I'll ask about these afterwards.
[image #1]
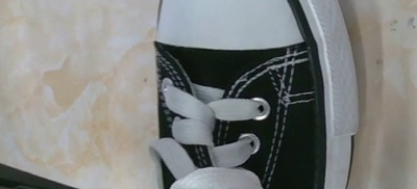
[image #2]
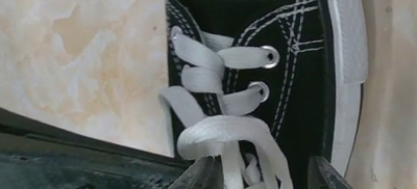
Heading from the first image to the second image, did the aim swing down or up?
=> Down
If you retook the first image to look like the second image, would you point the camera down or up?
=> Down
